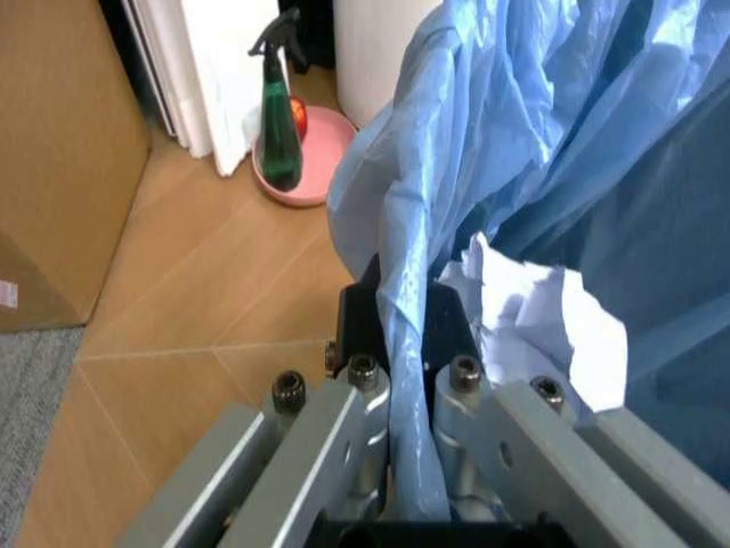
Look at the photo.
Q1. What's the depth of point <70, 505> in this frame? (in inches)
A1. Roughly 17.7 in.

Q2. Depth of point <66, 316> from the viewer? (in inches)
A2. Roughly 21.2 in.

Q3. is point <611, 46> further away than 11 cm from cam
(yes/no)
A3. Yes.

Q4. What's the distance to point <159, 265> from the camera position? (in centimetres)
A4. Roughly 61.9 cm.

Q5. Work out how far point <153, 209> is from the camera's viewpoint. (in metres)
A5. Roughly 0.675 m.

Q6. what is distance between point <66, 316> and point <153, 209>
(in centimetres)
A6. Roughly 20.0 cm.

